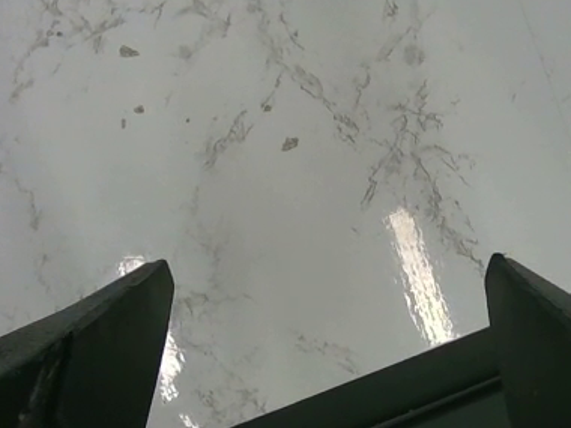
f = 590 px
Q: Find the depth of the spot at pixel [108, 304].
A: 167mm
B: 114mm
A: B
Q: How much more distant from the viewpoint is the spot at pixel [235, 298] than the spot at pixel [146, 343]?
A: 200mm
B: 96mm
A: A
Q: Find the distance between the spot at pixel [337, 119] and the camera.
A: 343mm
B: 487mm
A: A
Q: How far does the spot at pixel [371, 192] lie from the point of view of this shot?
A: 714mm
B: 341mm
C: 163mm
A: B
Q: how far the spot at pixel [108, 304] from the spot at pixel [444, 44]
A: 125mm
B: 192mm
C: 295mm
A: C
